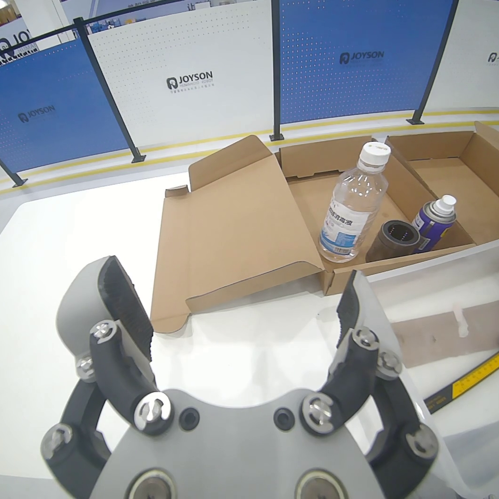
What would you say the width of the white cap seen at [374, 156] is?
About 3.1 centimeters across.
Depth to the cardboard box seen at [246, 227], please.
About 39.1 centimeters from the camera.
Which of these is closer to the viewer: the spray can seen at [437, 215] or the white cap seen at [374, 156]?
The white cap.
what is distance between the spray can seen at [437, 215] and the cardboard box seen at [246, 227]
Just about 26.9 centimeters.
